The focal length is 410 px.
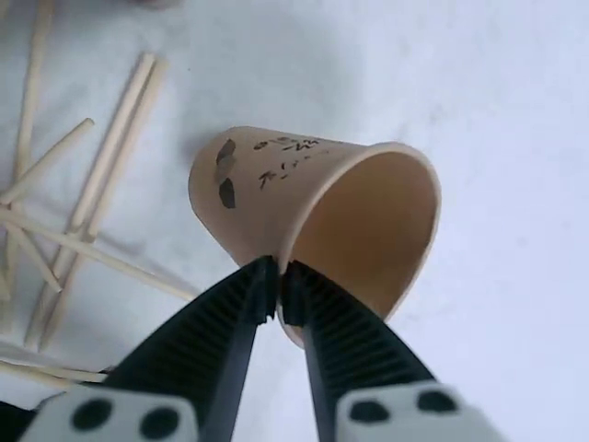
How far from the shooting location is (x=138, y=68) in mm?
196

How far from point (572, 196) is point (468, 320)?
9.1cm

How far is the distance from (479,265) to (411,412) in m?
0.185

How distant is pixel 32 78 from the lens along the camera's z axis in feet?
0.643

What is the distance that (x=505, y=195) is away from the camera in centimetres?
22.5

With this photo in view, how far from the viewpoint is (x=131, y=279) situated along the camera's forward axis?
238mm

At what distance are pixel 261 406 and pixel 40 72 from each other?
0.229m

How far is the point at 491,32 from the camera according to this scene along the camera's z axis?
197mm

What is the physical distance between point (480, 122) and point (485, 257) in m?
0.077

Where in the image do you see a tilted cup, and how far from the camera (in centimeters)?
[305, 198], 13.0 centimeters

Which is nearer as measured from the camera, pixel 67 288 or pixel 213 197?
pixel 213 197

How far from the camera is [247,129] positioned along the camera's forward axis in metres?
0.197

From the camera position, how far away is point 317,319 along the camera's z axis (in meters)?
0.108

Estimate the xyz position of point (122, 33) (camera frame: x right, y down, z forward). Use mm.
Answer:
(-83, -86, 191)

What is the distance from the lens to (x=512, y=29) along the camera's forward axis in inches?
7.73

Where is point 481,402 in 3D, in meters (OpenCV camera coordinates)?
(0.119, 0.121, 0.277)

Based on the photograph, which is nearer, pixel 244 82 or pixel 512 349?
pixel 244 82

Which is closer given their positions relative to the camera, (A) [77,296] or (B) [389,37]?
(B) [389,37]
